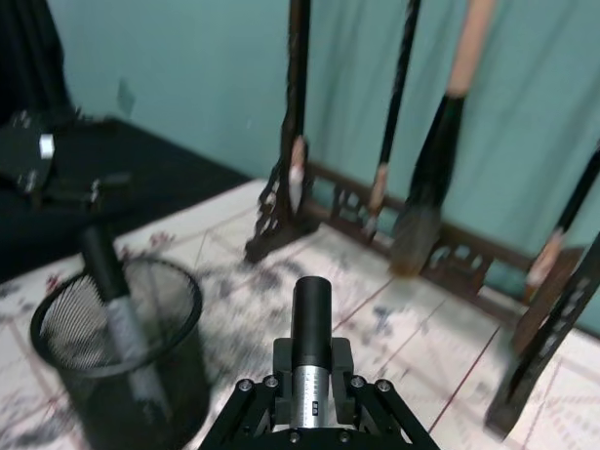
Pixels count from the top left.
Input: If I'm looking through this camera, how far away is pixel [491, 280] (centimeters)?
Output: 37.1cm.
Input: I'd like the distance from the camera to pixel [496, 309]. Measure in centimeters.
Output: 27.6cm.
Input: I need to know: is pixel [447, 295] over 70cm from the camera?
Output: No.
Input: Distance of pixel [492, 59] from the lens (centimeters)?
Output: 32.4cm.
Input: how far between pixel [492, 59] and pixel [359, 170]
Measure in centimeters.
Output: 17.6cm.
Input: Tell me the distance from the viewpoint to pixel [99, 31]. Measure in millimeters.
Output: 696mm.
